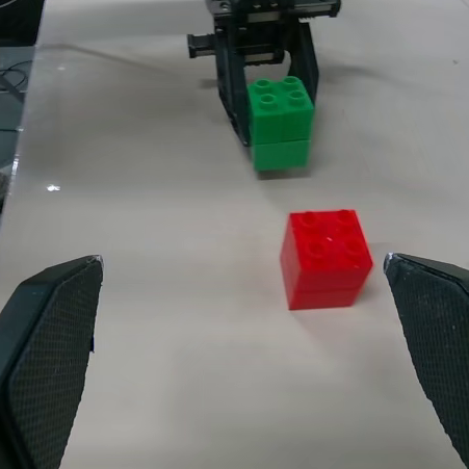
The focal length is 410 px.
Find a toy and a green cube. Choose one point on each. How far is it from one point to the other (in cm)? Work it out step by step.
Toy: at (326, 256), depth ≈ 17.1 cm
Green cube: at (286, 155), depth ≈ 23.1 cm
Gap in the image plane ≈ 5.3 cm
Depth gap = 23.1 - 17.1 = 6.0 cm
Distance = sqrt(gap in the image plane^2 + depth gap^2) = sqrt(5.3^2 + 6.0^2) = 8.0 cm
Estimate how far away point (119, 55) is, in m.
0.330
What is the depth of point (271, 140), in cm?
22.3
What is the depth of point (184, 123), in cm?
27.4
